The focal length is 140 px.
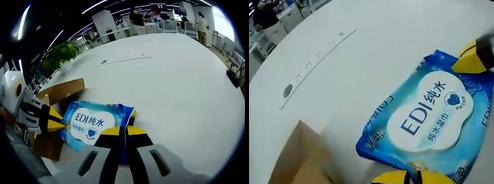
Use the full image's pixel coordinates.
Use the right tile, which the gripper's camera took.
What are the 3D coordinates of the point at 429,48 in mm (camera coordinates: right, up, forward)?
(105, 86, 248)

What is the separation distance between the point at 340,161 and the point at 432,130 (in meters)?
0.14

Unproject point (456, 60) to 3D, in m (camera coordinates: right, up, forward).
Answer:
(0.108, 0.044, 0.158)

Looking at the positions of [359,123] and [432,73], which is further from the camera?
[359,123]

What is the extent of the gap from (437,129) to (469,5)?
454 mm

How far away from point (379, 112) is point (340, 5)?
2.192 feet

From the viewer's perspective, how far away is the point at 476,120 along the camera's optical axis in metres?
0.11

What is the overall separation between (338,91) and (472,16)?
386 millimetres

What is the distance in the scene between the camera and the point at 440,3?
1.166 feet

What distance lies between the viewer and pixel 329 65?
1.053 ft

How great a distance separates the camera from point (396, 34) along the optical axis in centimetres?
30.4

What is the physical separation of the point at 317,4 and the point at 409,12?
2.26 metres

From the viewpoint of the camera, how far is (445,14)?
0.31 meters

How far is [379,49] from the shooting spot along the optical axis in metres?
0.29

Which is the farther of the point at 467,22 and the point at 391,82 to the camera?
the point at 467,22

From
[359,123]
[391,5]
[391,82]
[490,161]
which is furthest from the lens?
[391,5]

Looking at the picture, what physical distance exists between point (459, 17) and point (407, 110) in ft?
1.04

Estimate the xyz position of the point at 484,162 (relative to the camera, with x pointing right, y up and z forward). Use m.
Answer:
(0.131, -0.087, 0.115)

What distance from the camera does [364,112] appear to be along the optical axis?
0.712 feet

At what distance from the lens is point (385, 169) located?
0.16 metres

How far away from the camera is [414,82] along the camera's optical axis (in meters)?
0.17

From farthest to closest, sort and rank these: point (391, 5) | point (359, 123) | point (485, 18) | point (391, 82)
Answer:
point (391, 5) → point (485, 18) → point (391, 82) → point (359, 123)

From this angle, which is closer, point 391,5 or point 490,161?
point 490,161
